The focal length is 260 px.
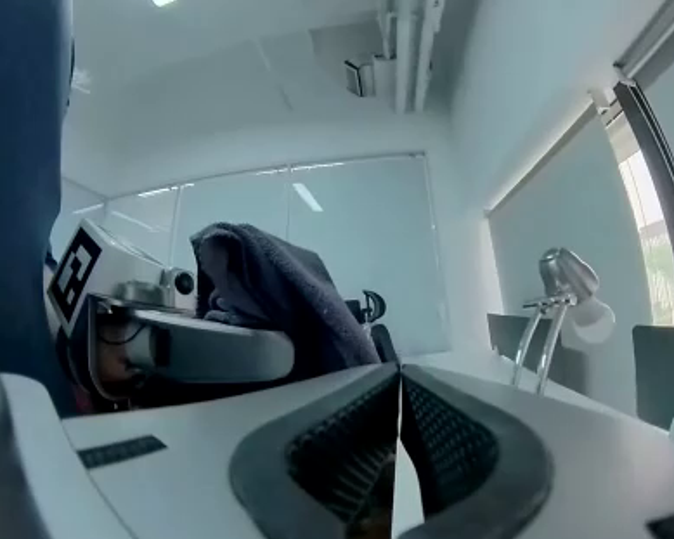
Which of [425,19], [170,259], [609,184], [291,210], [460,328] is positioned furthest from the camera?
[170,259]

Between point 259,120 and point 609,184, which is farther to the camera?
point 259,120

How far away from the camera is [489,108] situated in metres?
1.158

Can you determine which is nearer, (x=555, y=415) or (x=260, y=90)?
(x=555, y=415)

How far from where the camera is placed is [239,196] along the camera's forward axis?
240.6 centimetres

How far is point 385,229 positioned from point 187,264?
1881 millimetres

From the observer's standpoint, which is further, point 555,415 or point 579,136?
point 579,136

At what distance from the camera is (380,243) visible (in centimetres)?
203.9

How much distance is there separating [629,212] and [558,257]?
2.259 feet

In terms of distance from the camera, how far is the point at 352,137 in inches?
86.35

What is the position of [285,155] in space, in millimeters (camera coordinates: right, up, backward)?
(-512, 1035, -2328)

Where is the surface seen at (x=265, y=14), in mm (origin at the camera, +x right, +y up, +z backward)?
(-834, 2323, -1861)

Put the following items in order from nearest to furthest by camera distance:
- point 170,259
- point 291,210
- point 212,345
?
point 212,345
point 291,210
point 170,259

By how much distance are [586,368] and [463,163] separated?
67.11 inches

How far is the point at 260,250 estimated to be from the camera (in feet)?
0.501

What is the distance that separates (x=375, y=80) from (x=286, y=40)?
1.170 metres

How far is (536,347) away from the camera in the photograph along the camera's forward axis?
0.863 metres

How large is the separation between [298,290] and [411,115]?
249.4cm

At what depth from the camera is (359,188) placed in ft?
6.994

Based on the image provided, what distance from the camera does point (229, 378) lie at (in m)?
0.132

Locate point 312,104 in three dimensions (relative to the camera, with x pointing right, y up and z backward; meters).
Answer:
(-0.307, 1.596, -2.332)

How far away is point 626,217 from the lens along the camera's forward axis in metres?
0.466

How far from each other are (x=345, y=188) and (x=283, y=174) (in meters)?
0.608
